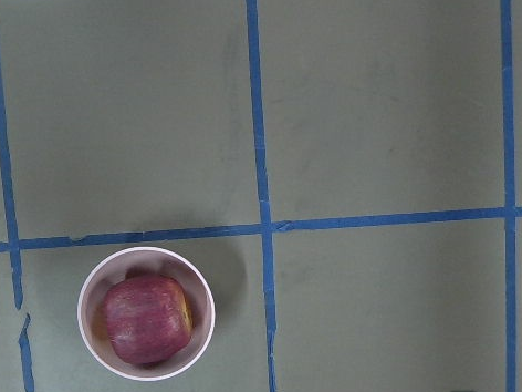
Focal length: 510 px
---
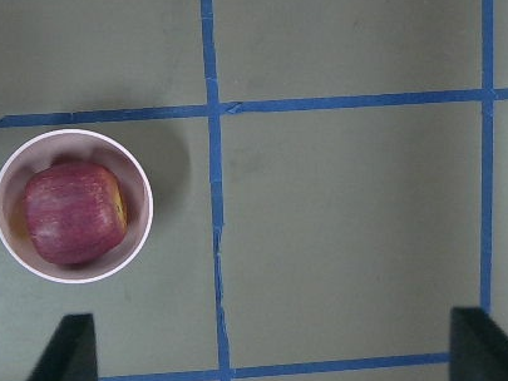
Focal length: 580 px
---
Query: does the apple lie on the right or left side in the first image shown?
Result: left
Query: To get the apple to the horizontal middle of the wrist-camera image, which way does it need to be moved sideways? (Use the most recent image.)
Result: right
